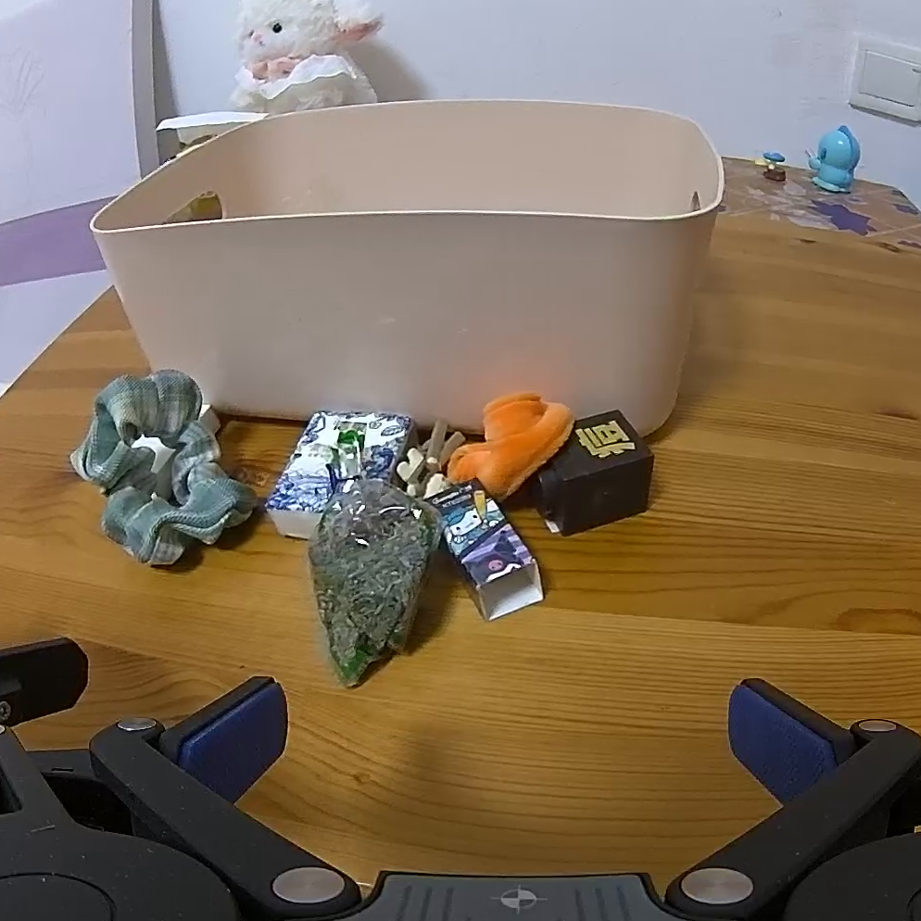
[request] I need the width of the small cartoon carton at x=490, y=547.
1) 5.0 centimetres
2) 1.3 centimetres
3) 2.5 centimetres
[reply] 3
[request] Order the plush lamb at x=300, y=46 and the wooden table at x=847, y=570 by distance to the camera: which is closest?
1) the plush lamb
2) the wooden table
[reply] 2
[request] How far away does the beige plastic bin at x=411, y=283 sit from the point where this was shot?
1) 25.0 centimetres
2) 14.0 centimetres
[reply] 1
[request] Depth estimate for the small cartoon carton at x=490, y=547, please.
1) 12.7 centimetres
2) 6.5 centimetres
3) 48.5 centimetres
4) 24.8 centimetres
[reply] 4
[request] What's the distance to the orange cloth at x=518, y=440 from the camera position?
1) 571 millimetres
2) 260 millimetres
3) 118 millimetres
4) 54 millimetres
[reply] 2
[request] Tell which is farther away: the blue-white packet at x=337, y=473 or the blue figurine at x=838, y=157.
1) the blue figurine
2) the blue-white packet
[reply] 1
